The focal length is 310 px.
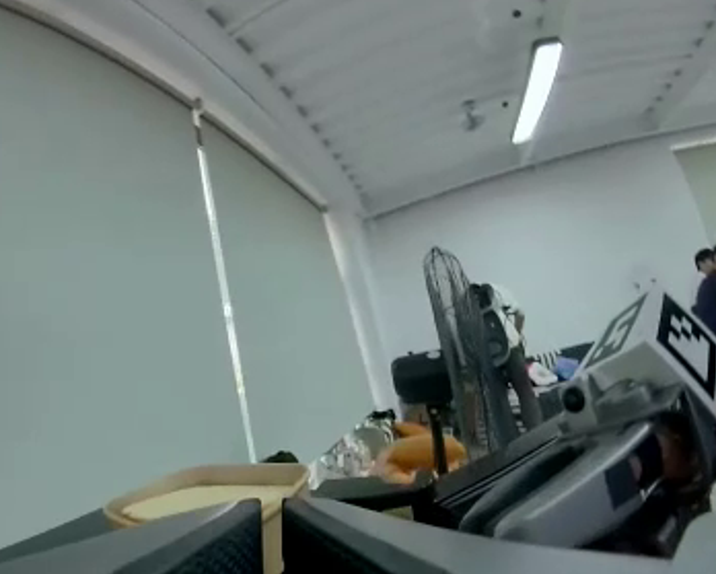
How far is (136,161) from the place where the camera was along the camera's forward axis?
89.9cm

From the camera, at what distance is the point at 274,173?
2.10m

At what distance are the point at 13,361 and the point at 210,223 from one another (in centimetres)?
95.8

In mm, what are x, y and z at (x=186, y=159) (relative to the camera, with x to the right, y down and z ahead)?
(-702, -586, 1188)

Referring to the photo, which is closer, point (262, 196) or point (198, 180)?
point (198, 180)

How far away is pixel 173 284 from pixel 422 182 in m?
3.33

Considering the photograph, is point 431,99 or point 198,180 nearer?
point 198,180

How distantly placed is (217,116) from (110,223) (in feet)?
3.44

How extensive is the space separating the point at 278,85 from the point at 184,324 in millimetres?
1728

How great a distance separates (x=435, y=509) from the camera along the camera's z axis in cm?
20.6

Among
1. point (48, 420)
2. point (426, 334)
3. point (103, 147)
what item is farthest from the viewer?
point (426, 334)

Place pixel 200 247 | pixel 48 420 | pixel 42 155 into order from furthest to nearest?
pixel 200 247, pixel 42 155, pixel 48 420

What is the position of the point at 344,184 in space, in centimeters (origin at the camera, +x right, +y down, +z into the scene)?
(-10.7, -102.2, 311.7)

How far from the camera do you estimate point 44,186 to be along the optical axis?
536 millimetres

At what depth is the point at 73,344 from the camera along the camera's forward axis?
1.674 ft

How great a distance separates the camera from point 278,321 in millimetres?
1531

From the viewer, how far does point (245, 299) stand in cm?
131.0

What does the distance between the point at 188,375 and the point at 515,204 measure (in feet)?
12.51

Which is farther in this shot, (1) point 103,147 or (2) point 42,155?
(1) point 103,147

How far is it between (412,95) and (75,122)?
2.31m

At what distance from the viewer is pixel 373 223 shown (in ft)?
12.74

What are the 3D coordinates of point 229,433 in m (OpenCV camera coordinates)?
(-0.440, 0.515, 0.943)

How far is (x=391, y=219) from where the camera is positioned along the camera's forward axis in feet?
12.65
